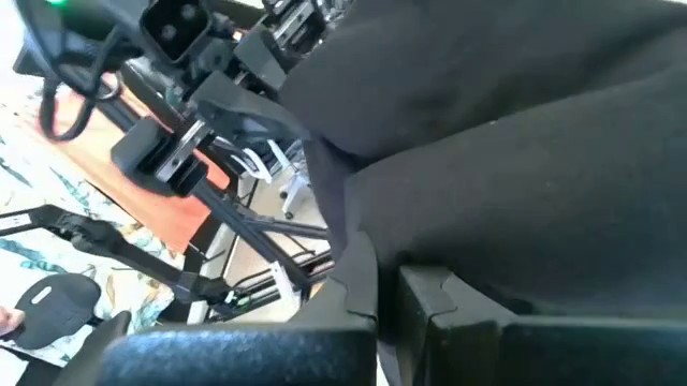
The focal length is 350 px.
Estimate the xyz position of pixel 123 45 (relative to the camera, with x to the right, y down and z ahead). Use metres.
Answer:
(-0.154, -0.104, 0.241)

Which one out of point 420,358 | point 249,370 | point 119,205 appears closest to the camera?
point 249,370

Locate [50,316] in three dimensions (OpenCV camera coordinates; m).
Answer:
(-1.399, 0.588, 1.645)

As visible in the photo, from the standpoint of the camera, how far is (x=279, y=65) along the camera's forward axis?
237 millimetres

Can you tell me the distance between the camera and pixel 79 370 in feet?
5.206

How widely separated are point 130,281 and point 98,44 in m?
2.378

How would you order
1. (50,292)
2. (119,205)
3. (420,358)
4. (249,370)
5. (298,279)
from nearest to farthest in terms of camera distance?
(249,370)
(420,358)
(298,279)
(50,292)
(119,205)

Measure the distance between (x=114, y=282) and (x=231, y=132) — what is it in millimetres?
2326

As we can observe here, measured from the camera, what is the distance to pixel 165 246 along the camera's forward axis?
274.1cm

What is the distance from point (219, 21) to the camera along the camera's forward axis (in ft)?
0.753

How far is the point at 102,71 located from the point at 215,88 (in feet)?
0.325

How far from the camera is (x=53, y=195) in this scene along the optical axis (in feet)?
6.960

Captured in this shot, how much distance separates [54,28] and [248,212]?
510 mm

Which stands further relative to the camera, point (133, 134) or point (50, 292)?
point (50, 292)

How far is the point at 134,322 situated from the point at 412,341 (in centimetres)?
248.7

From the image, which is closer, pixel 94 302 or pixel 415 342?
pixel 415 342

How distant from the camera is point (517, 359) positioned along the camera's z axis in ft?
0.116

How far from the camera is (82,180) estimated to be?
2403 millimetres

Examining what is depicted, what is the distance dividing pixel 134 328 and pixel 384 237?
246.8cm

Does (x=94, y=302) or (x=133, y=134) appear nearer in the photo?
(x=133, y=134)

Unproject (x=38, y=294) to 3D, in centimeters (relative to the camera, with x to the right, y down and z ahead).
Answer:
(-145.9, 48.0, 164.3)

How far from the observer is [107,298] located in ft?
6.487

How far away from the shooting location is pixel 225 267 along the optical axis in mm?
2904
